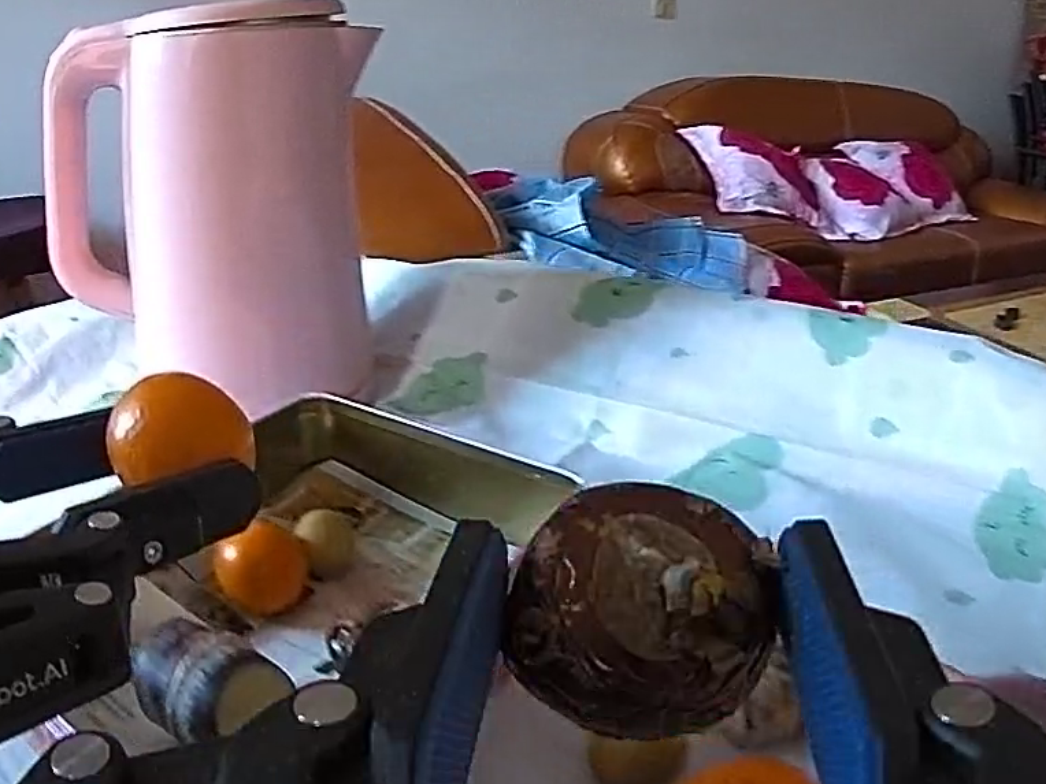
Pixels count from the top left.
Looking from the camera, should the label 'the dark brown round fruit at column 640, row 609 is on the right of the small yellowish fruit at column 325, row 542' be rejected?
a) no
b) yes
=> a
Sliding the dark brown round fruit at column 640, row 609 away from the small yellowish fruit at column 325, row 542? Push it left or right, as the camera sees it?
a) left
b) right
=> b
